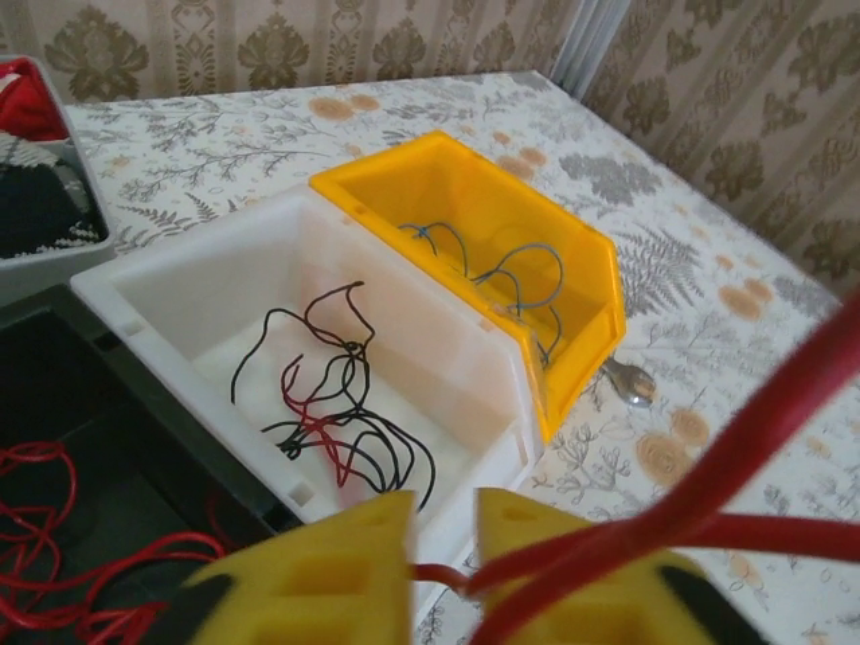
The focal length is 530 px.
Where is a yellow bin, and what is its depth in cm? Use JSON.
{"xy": [479, 229], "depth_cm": 36.3}
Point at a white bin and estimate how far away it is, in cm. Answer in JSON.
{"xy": [186, 301], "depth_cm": 23.4}
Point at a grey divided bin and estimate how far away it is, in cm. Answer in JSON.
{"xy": [28, 274], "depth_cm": 19.9}
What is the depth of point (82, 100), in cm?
40.5
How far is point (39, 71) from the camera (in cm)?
27.1
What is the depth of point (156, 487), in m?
0.22
